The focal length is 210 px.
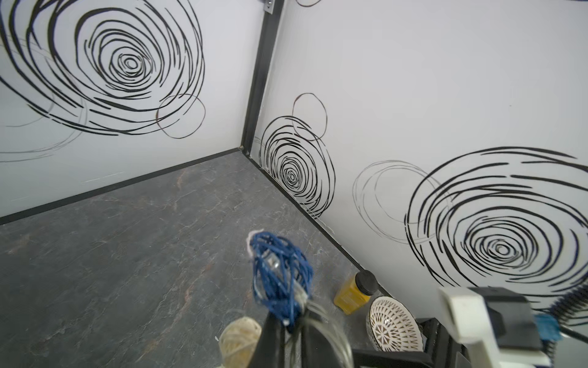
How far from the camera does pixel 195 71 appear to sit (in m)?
0.48

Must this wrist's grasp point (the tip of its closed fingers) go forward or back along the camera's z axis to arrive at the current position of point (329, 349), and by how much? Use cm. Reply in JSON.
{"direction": "back", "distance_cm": 3.3}

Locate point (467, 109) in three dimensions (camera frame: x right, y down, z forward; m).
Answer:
(0.297, -0.120, 0.346)

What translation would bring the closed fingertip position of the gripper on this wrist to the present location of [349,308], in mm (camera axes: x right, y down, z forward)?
(121, 187, 333)

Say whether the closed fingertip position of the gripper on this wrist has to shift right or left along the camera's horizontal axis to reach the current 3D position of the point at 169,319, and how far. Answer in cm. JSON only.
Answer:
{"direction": "left", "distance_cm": 20.7}

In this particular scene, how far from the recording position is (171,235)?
0.44 m

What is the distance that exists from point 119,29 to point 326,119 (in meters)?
0.43

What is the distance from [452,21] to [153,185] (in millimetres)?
667

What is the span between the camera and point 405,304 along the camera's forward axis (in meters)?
0.55

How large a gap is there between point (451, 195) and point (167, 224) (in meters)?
0.59

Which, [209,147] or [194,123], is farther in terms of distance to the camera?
[209,147]

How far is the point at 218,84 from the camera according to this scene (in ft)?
1.79

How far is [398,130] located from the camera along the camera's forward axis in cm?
42.6

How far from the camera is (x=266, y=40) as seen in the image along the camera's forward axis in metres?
0.54

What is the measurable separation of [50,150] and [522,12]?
78.6cm

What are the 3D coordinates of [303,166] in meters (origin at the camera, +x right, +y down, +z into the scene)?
(0.036, -0.057, 0.628)

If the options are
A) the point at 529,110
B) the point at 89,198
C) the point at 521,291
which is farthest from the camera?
the point at 89,198

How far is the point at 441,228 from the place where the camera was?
17.02 inches

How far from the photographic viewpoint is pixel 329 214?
62.2cm

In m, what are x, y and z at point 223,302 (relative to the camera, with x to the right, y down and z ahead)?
(-0.129, 0.205, 0.388)

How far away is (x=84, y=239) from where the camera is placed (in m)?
0.38

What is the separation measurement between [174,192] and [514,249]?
2.336 feet

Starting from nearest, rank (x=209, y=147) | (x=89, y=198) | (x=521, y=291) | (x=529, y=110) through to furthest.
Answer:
1. (x=529, y=110)
2. (x=521, y=291)
3. (x=89, y=198)
4. (x=209, y=147)

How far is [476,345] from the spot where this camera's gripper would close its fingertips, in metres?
0.15

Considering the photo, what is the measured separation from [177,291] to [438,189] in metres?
0.54

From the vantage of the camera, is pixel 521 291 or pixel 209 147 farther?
pixel 209 147

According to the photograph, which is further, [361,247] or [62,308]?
[361,247]
